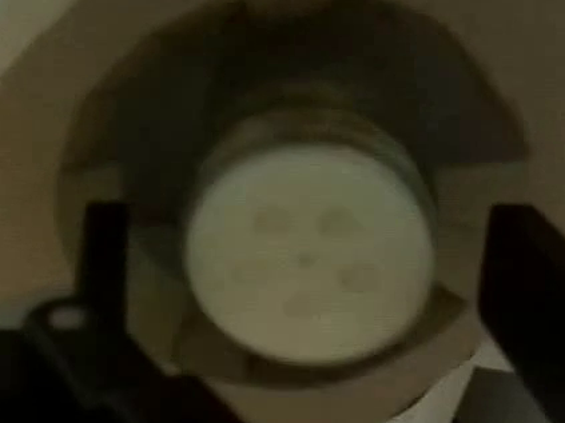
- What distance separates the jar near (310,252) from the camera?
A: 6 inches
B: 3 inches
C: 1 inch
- A: 6 inches
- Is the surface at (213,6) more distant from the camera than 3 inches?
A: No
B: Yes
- B: Yes
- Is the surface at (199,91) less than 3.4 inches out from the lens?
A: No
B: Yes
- A: No
